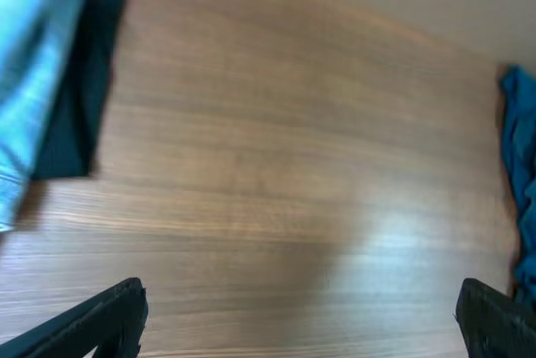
Operator: On which side, left or right, of the fingers is the black garment located at (68,148)?
Robot: left
Operator: Looking at this photo, what's the depth of the black garment located at (68,148), in mm? Roughly is fine.
Robot: 299
